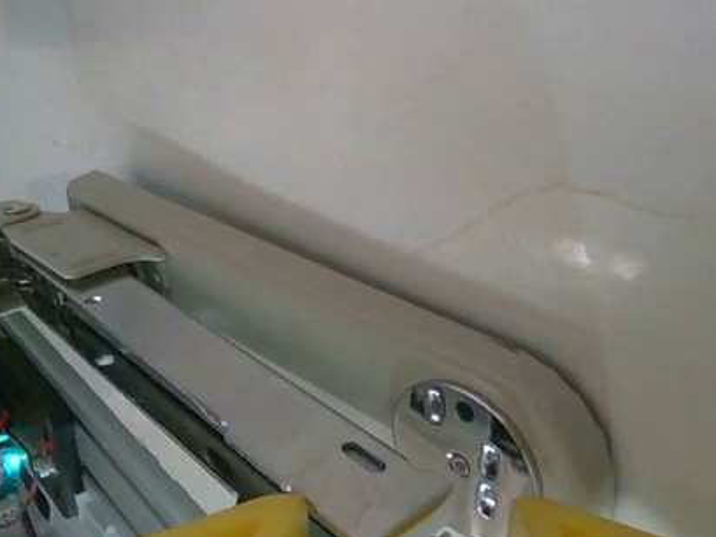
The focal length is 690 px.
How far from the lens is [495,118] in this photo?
0.096 metres

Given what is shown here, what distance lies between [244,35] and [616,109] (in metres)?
0.081

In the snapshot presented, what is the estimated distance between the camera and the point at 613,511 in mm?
98

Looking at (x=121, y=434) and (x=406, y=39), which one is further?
(x=121, y=434)

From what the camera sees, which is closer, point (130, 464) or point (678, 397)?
point (678, 397)

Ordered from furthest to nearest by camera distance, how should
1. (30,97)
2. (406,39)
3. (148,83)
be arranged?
(30,97) → (148,83) → (406,39)

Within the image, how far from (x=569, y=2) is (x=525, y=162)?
21mm

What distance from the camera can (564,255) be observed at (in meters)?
0.093

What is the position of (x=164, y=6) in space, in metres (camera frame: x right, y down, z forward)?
(-0.043, -0.058, 0.157)

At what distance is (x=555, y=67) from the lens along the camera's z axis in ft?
0.283

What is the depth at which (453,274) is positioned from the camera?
0.110 meters

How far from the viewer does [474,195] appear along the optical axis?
0.102 meters

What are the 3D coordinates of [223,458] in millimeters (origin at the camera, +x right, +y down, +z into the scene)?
(-22, 31, 112)

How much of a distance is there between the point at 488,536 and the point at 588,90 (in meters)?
0.068

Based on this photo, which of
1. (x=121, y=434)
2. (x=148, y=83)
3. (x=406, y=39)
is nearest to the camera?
(x=406, y=39)

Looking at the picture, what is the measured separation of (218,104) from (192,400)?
0.067 metres

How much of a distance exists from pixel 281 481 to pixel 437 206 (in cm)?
4.8

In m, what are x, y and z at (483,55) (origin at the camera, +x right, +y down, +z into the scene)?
(0.017, -0.029, 0.094)

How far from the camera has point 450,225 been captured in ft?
0.354

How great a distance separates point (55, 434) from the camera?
32.6 centimetres

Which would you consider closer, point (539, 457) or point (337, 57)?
point (539, 457)

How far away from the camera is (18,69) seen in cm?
24.6

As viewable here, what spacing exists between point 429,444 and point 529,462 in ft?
0.059
